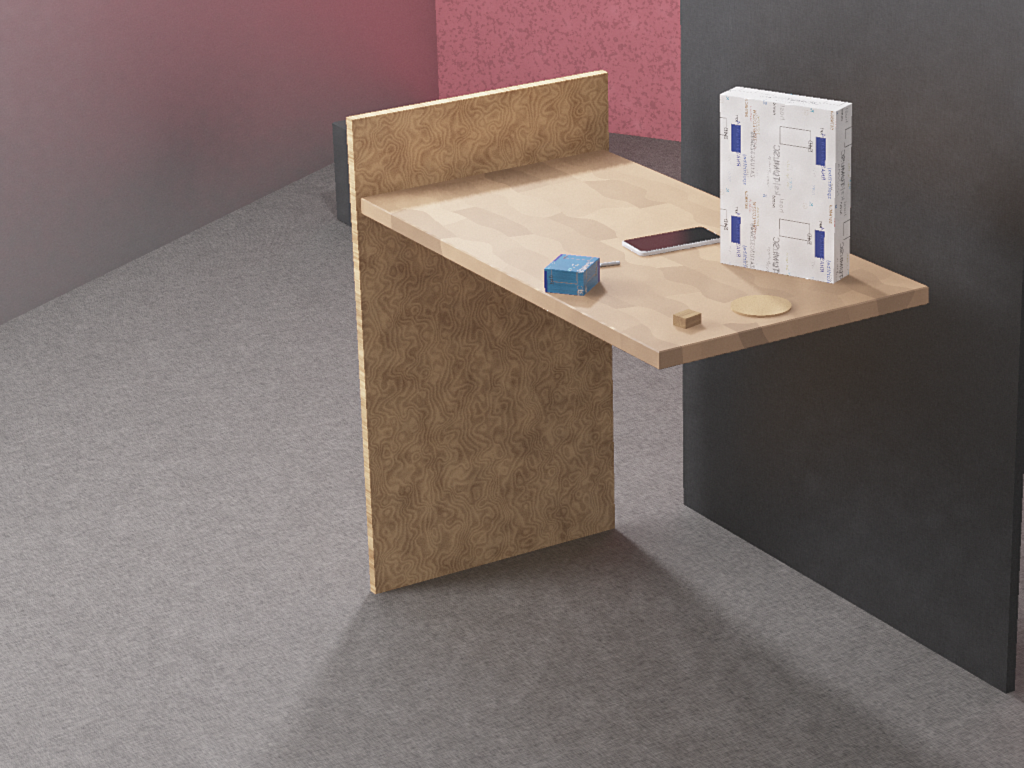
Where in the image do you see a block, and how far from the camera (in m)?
[687, 319], 4.293 m

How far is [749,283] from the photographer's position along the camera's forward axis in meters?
4.486

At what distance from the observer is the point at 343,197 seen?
735.0cm

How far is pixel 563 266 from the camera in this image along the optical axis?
14.649 feet

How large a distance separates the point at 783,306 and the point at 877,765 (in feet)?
2.620

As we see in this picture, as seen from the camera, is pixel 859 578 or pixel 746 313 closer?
pixel 746 313

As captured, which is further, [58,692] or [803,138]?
[58,692]

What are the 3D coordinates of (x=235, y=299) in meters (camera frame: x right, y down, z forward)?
(-0.677, -0.207, 6.841)

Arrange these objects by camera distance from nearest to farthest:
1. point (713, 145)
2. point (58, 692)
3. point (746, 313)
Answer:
point (746, 313) → point (58, 692) → point (713, 145)

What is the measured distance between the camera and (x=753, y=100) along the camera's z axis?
14.598 feet

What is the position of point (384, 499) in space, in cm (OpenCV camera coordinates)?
(-23.7, 21.5, 519.7)

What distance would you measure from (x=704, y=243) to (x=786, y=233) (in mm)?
213

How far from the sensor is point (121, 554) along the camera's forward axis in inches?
214.67

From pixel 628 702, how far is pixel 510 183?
957 mm

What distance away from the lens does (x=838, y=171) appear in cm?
441.5

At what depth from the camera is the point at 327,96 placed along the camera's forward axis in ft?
25.689

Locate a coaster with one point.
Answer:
(760, 306)

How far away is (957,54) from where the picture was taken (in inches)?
179.52

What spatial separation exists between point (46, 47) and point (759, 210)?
2720 millimetres
